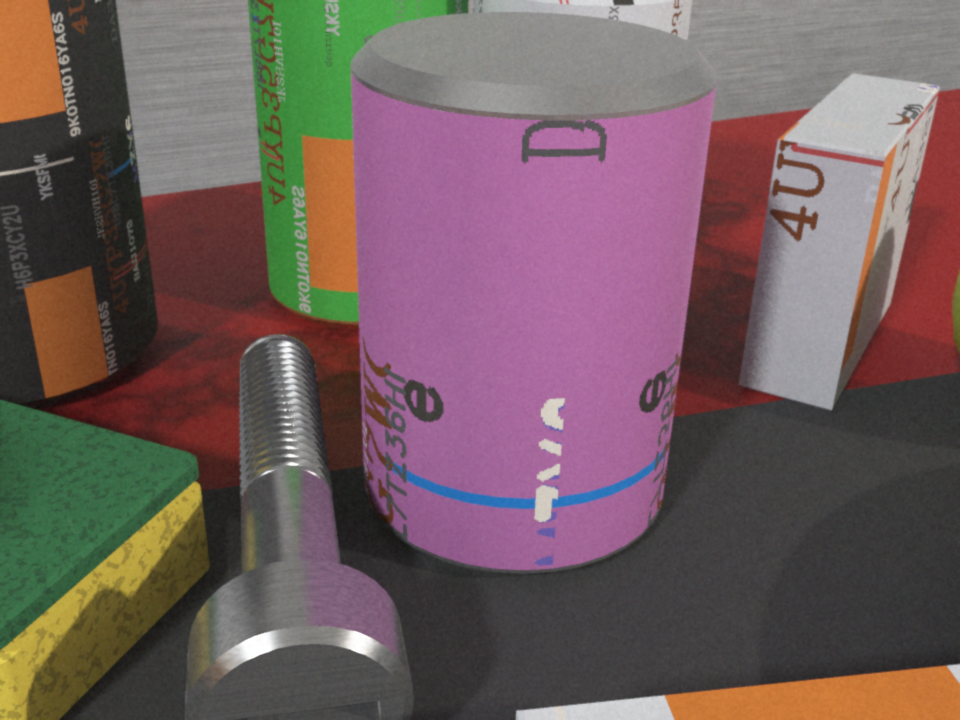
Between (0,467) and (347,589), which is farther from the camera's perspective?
(0,467)

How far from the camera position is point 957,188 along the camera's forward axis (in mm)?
483

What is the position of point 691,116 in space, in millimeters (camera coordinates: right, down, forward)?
(40, -46, 202)

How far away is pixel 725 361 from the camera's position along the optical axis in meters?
0.34

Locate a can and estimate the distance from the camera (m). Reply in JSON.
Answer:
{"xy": [523, 279], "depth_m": 0.203}

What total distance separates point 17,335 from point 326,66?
0.11 m

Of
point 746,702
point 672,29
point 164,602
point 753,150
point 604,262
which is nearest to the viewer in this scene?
point 746,702

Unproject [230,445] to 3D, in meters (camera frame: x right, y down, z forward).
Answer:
(-0.066, 0.023, 0.287)

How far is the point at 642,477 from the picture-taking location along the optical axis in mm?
239

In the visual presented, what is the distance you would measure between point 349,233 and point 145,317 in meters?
0.07

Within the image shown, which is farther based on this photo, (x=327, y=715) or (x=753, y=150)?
(x=753, y=150)

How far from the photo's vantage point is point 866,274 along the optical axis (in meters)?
0.30

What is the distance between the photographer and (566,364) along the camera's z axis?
213 mm

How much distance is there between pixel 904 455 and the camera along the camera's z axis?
0.29 meters

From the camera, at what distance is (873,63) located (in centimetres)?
86.0

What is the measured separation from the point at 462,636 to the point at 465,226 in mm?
86

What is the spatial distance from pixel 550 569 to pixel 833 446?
10.0 centimetres

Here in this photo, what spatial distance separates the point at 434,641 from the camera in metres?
0.22
